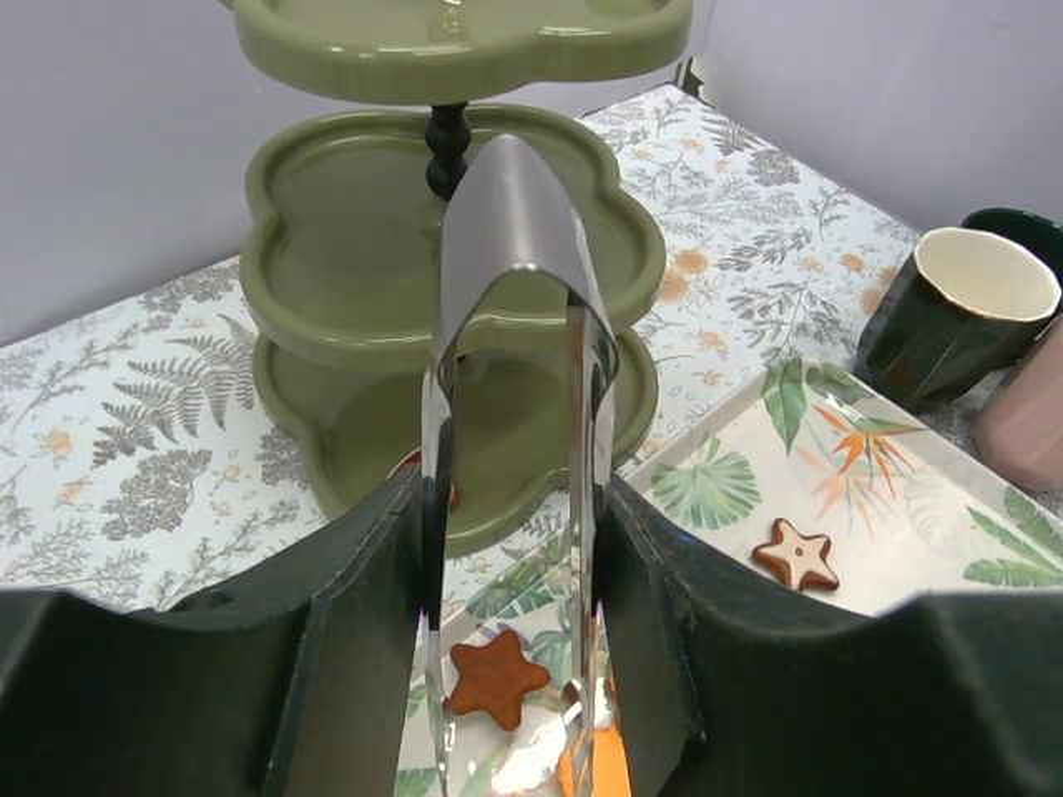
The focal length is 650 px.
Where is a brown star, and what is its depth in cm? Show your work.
Location: (495, 676)
Edges: (465, 713), (519, 639)
Apparent size = √((519 - 465)² + (713 - 639)²) = 92 px
Physical size ≈ 4.5 cm
Depth = focal length · physical size / apparent size = 650 · 4.5 / 92 = 31.8 cm
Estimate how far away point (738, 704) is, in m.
0.056
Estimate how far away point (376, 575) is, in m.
0.092
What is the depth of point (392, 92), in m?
0.211
